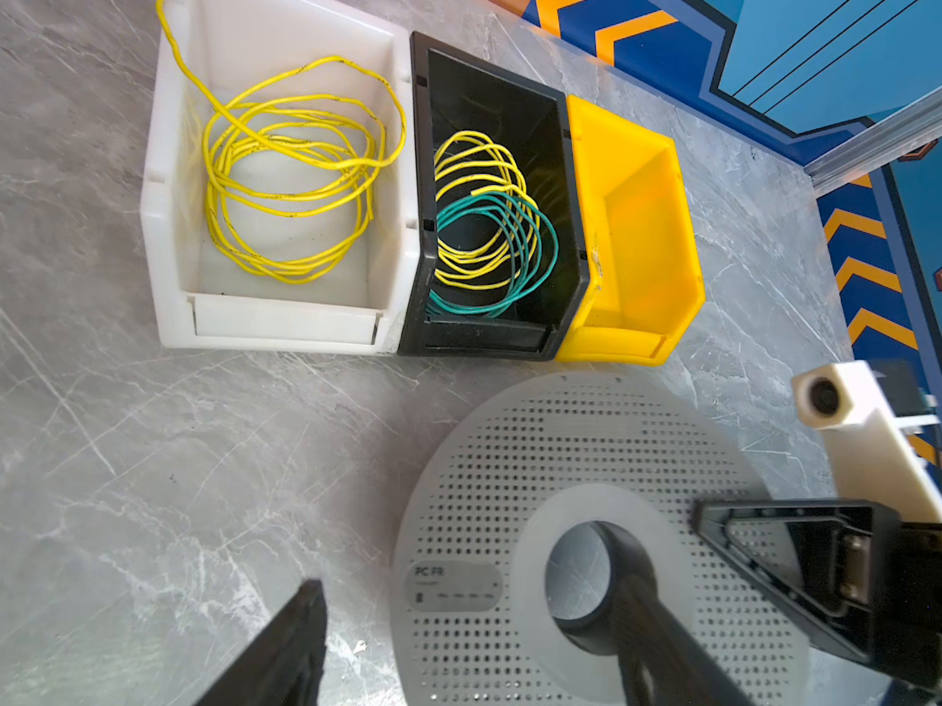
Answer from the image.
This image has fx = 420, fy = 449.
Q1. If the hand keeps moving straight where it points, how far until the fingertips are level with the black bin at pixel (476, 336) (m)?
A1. 0.195 meters

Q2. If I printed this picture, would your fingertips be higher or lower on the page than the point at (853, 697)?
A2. higher

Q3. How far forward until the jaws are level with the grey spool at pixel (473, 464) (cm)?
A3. 10.9 centimeters

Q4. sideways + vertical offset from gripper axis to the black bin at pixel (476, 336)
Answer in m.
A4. right: 0.005 meters; down: 0.021 meters

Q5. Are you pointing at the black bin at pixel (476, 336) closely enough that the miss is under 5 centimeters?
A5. yes

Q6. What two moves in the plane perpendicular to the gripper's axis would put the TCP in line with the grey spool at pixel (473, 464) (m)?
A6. right: 0.002 meters; down: 0.051 meters

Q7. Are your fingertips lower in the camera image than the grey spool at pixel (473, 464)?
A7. yes

